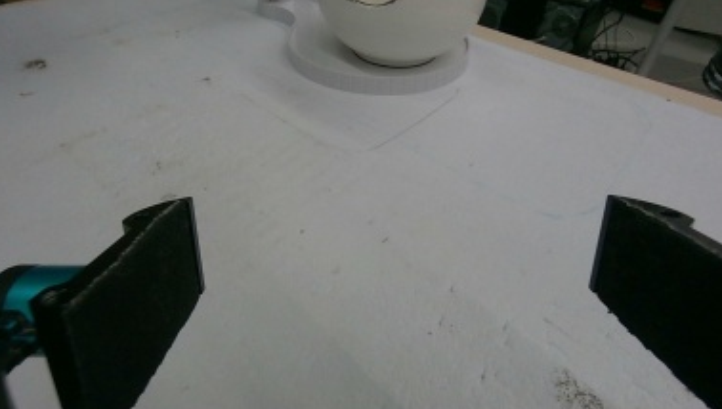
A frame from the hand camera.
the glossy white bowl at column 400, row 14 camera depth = 0.28 m
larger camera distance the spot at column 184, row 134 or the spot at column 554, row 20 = the spot at column 554, row 20
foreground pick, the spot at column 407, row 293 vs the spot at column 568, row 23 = the spot at column 407, row 293
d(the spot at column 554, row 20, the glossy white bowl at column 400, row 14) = 1.50 m
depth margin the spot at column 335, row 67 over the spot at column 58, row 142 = 0.06 m
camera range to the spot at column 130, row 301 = 0.07 m
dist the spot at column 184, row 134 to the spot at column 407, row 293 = 0.19 m
